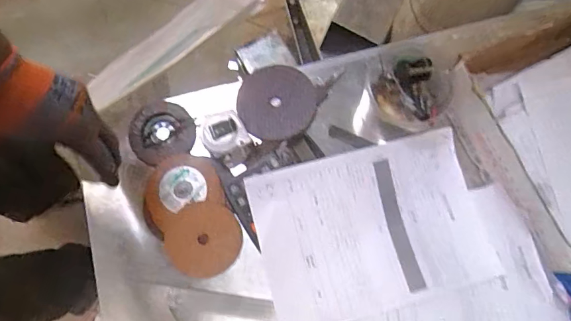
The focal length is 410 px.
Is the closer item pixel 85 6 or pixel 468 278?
pixel 468 278

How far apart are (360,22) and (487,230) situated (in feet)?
1.989

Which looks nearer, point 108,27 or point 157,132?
point 157,132

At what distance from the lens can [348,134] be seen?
609 mm

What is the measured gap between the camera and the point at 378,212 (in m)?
0.555

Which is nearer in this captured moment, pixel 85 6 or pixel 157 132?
pixel 157 132

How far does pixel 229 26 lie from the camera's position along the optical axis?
124.2 centimetres

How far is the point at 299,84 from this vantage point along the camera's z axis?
629mm

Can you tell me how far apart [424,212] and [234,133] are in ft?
0.927

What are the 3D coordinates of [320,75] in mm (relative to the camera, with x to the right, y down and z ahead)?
(54, -131, 643)

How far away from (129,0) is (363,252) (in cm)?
123.0

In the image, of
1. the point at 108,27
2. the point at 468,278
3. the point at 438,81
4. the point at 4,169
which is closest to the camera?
the point at 468,278

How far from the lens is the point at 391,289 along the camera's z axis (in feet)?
1.784

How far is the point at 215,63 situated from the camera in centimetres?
130.8

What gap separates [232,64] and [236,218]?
828 mm

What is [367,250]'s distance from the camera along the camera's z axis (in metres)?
0.554

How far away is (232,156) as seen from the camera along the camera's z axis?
0.598 metres

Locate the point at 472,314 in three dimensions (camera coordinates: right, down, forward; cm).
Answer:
(23.7, 19.5, 52.5)

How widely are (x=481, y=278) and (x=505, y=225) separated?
0.075 metres

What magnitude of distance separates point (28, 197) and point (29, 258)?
234 millimetres

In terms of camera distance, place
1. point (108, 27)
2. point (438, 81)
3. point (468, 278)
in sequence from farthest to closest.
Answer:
point (108, 27), point (438, 81), point (468, 278)

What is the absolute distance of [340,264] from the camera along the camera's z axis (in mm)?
550

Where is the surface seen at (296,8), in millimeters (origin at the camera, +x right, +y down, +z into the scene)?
(32, -445, 1211)
